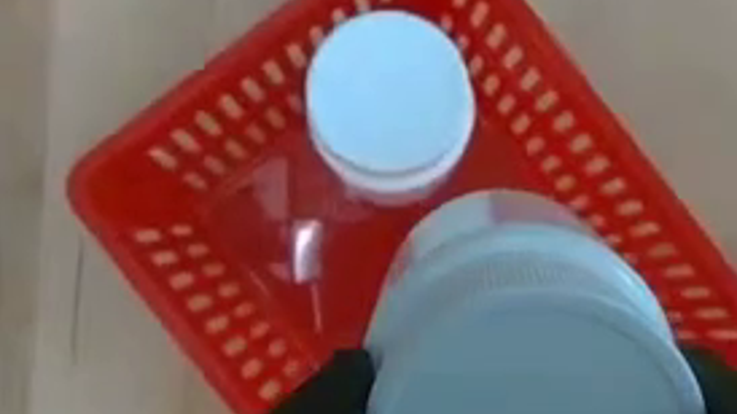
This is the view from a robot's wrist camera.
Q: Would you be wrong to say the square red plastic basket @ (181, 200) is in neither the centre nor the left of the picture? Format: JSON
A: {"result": "yes"}
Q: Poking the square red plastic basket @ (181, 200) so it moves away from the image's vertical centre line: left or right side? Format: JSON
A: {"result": "right"}
